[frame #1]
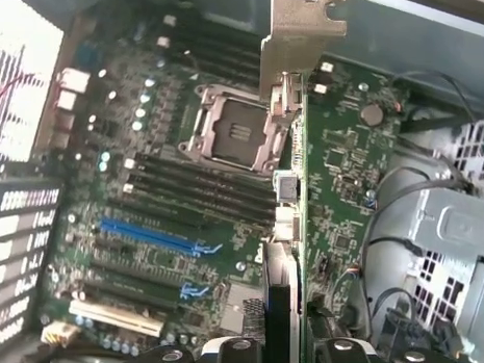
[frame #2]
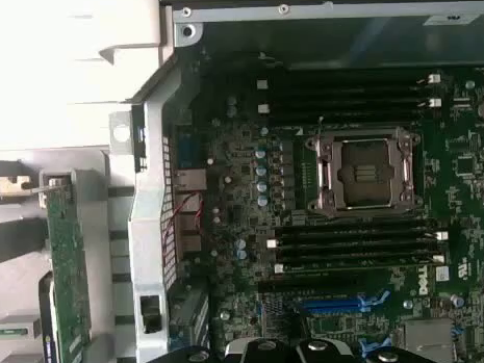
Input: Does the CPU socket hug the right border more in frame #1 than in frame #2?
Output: No.
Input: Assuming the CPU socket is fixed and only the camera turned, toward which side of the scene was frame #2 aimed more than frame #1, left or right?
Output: Left.
